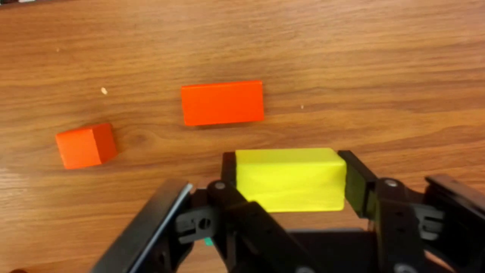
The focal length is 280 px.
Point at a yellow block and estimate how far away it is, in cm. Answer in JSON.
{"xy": [291, 180], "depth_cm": 15.0}
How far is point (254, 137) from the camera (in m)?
0.24
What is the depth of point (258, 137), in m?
0.24
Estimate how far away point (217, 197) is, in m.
0.11
